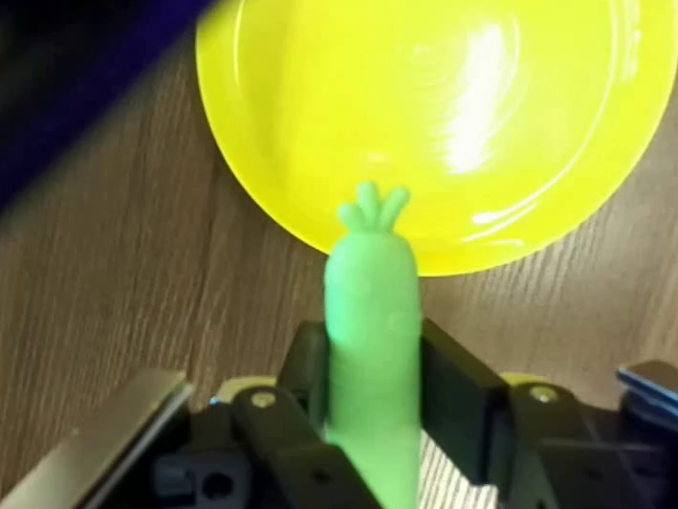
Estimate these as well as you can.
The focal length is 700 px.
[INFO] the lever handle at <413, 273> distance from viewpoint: lever handle not visible
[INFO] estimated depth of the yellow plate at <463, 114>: 11.9 in
